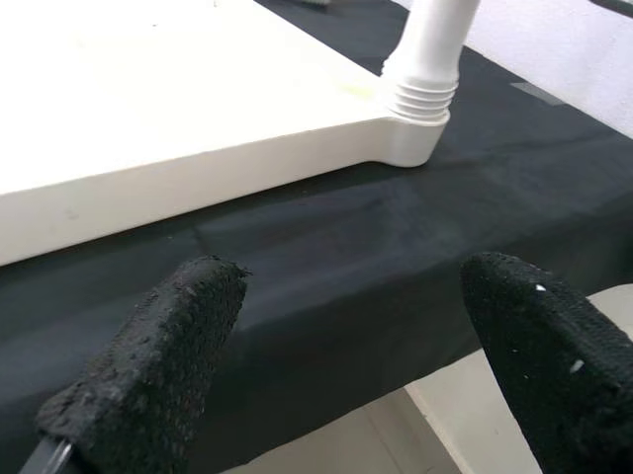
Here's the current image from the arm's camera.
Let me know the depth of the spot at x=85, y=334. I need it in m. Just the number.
0.157
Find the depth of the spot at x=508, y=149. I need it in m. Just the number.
0.332
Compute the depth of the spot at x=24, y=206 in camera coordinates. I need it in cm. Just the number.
16.7
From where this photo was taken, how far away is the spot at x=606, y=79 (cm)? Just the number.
41.0
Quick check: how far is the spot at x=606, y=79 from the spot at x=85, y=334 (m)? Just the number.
0.507
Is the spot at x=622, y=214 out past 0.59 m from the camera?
no
